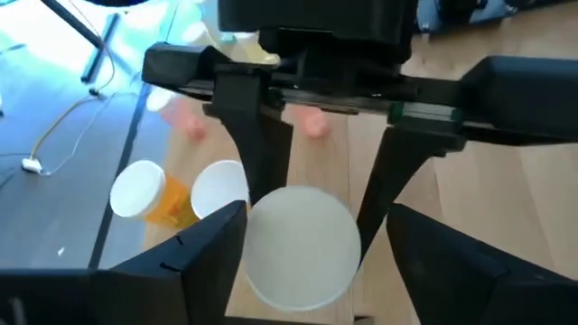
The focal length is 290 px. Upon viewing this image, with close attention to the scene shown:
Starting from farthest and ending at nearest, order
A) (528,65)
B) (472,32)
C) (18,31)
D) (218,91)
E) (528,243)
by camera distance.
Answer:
(18,31) → (472,32) → (528,243) → (218,91) → (528,65)

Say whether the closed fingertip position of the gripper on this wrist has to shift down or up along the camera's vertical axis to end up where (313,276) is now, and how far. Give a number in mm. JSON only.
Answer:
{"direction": "down", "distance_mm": 24}

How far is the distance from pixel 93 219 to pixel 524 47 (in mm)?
1927

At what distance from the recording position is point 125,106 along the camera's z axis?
201.2cm

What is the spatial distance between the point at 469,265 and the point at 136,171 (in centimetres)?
23.8

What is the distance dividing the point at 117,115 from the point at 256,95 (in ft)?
7.27

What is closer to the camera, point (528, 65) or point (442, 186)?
point (528, 65)

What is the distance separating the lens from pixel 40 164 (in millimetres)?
2003

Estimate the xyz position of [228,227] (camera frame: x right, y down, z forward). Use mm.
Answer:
(-18, 17, 82)

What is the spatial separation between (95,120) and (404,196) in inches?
90.19

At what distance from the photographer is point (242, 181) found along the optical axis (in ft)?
0.67

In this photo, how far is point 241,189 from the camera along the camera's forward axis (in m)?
0.20

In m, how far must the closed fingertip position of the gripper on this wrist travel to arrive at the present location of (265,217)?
0.03

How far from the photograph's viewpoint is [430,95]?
0.413 ft

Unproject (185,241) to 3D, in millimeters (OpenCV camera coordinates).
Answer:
(-26, 19, 72)

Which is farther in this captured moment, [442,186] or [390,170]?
[442,186]

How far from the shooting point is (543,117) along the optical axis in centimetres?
10.1

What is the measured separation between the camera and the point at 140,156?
1729mm

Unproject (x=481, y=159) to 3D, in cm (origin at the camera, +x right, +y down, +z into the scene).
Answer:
(23.5, -0.8, 35.7)

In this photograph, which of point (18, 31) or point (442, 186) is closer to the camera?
point (442, 186)

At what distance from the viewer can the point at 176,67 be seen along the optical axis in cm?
14.0

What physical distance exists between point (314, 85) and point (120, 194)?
18.2cm

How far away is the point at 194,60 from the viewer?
0.453 feet

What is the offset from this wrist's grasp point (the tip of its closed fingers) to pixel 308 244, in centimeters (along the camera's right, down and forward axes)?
(-0.3, 1.3, 0.8)

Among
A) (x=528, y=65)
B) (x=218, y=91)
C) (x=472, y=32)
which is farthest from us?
(x=472, y=32)

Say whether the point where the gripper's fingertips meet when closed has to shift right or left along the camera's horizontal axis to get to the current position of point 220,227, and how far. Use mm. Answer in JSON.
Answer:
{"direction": "left", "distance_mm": 30}

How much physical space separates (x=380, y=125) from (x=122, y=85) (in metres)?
2.27
